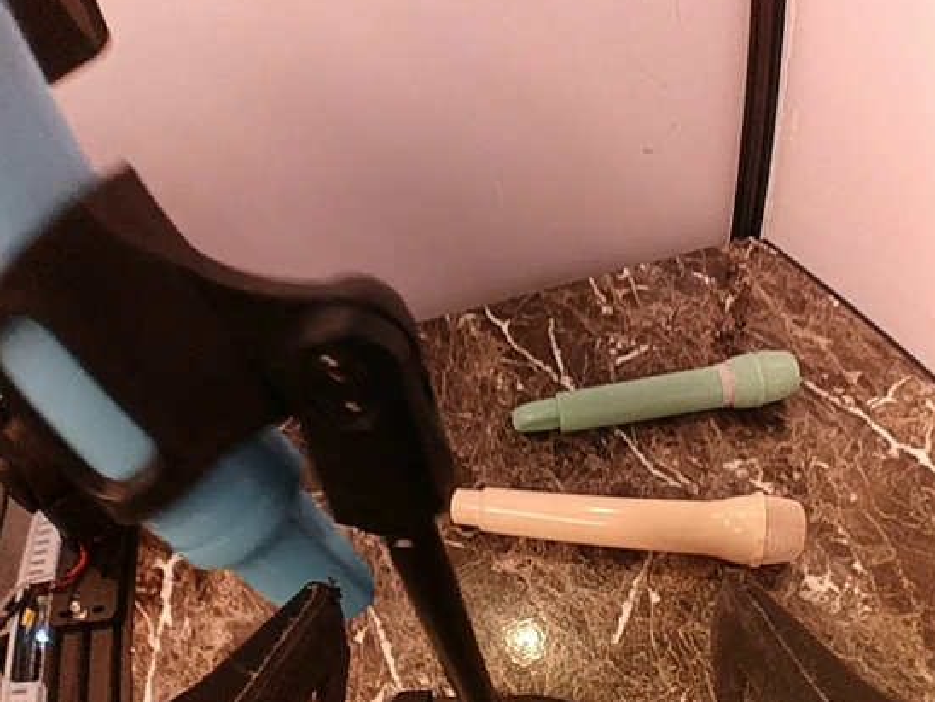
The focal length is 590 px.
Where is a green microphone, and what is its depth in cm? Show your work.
Location: (754, 378)
Edges: (651, 376), (660, 418)
Span in pixels = √((660 - 651)² + (418 - 376)²) = 43 px
Physical span ≈ 3.4 cm
Depth = focal length · physical span / span in pixels = 590 · 3.4 / 43 = 46.7 cm
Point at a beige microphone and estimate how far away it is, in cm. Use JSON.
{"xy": [754, 530], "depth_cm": 32.4}
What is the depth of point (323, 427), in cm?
8.4
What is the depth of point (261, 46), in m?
0.431
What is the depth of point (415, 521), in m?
0.096
